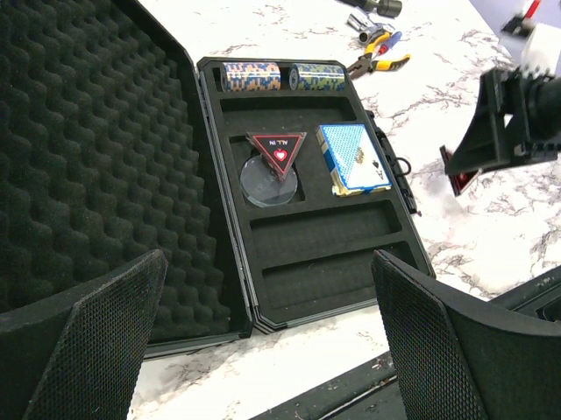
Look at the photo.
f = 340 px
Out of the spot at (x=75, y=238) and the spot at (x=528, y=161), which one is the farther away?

the spot at (x=528, y=161)

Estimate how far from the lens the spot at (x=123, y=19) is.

approx. 33.5 cm

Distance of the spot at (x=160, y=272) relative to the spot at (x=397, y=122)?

approx. 49.5 cm

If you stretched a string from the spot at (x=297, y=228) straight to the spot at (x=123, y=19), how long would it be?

approx. 27.4 cm

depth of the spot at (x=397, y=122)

approx. 54.6 cm

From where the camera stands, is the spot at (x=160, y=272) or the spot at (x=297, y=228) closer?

the spot at (x=160, y=272)

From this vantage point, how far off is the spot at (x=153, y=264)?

approx. 13.7 cm

